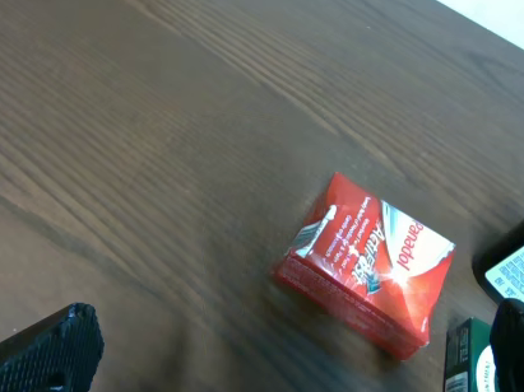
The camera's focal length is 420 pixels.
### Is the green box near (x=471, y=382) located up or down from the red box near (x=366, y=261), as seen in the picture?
down

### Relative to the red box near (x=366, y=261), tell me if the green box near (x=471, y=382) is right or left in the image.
right

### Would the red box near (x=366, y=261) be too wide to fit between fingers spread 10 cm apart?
No

